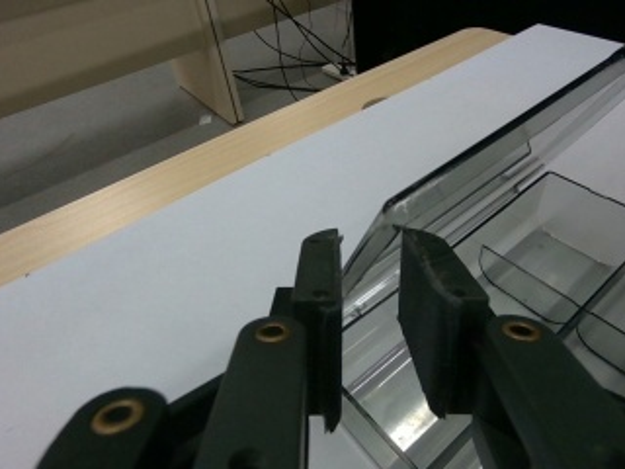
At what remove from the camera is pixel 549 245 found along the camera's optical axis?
0.262 m

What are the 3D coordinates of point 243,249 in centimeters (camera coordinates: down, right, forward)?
(1.0, -4.8, 29.8)

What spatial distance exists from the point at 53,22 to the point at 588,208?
5.196 ft

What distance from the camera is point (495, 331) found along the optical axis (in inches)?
2.54

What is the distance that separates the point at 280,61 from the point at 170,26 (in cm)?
82.9

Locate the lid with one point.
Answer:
(508, 147)

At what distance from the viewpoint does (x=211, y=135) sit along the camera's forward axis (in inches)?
73.75

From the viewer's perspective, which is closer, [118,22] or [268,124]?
[268,124]

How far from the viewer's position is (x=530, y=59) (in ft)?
1.488

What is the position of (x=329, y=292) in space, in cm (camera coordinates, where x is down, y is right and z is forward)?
(1.0, 0.3, 7.7)

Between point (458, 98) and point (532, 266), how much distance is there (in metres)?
0.220

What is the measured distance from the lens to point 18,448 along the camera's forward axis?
21.7 cm

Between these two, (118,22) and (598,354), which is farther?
(118,22)

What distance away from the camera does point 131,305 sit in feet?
0.900

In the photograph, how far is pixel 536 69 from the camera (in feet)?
1.433

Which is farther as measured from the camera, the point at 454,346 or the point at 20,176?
the point at 20,176

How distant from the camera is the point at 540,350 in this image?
59 millimetres

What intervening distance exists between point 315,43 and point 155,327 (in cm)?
231.1
